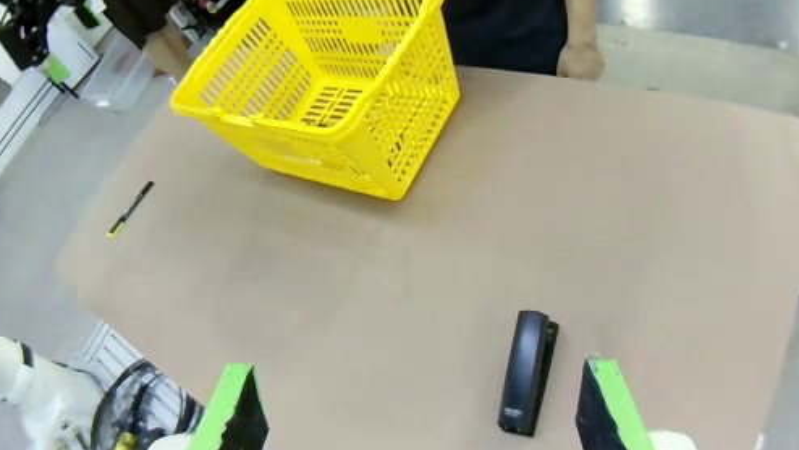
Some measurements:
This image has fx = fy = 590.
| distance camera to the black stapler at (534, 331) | 53.7 centimetres |
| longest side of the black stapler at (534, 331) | 11.7 centimetres |
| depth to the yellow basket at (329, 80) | 94.7 centimetres |
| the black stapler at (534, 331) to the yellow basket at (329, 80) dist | 57.8 centimetres |
